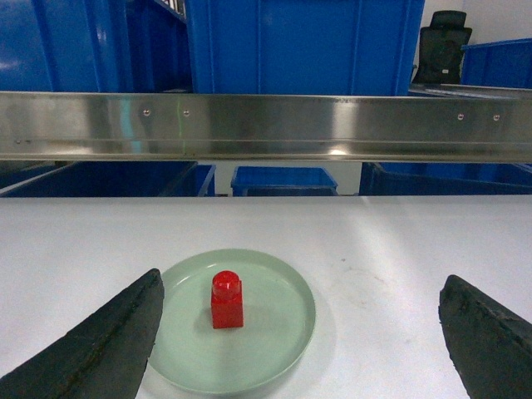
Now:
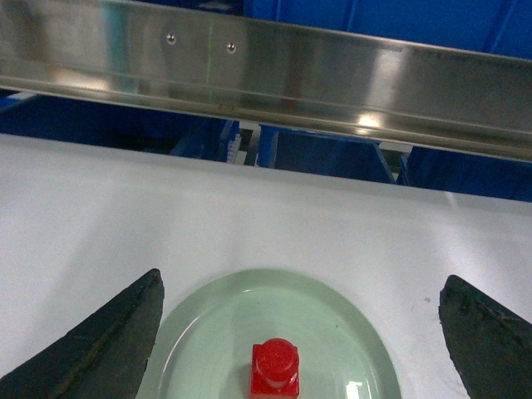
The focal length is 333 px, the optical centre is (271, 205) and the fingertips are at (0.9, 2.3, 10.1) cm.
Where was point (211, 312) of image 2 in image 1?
[185, 281]
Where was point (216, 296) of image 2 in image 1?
[189, 270]
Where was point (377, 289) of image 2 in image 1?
[307, 257]
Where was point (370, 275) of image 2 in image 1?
[303, 250]
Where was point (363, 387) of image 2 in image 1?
[293, 310]
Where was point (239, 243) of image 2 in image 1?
[208, 241]
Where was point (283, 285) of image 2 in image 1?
[237, 259]
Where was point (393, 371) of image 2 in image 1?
[312, 298]
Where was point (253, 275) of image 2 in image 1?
[216, 255]
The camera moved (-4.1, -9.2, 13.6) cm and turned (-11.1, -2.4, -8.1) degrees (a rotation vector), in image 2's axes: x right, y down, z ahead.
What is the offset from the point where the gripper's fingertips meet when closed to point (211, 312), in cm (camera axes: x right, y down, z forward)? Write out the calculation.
Match in image 1: (185, 281)
Lens distortion: small
Without the rotation = (185, 281) rotated by (11.1, 2.4, 8.1) degrees = (196, 204)
Parallax in y = 204 - 312 = -108 px
Pixels from centre = 204 - 205 = -1 px
Depth = (focal length · move down - pixels from centre · move ahead) / parallax = (333 · (-9.2) - (-1) · 13.6) / (-108) = (-3063.6 - (-13.6)) / (-108) = -3050 / (-108) = 28.2 cm
Right of the camera = (x - centre x) · depth / focal length = (211 - 271) · 28.2 / 333 = -5.1 cm
Down from the camera = (y - centre y) · depth / focal length = (312 - 205) · 28.2 / 333 = 9.1 cm
Offset = (right, down, depth) - fingertips = (-5.1, 9.1, 28.2) - (0.9, 2.3, 10.1) = (-6.0, 6.8, 18.1) cm
Is that point where the fingertips would close? no
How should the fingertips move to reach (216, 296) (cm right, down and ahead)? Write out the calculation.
Match in image 1: (189, 270)
Lens distortion: small
Without the rotation = (189, 270) rotated by (11.1, 2.4, 8.1) degrees = (201, 194)
Parallax in y = 194 - 296 = -102 px
Pixels from centre = 194 - 205 = -11 px
Depth = (focal length · move down - pixels from centre · move ahead) / parallax = (333 · (-9.2) - (-11) · 13.6) / (-102) = (-3063.6 - (-149.6)) / (-102) = -2914 / (-102) = 28.6 cm
Right of the camera = (x - centre x) · depth / focal length = (216 - 271) · 28.6 / 333 = -4.7 cm
Down from the camera = (y - centre y) · depth / focal length = (296 - 205) · 28.6 / 333 = 7.8 cm
Offset = (right, down, depth) - fingertips = (-4.7, 7.8, 28.6) - (0.9, 2.3, 10.1) = (-5.6, 5.5, 18.5) cm
Is that point where the fingertips would close? no
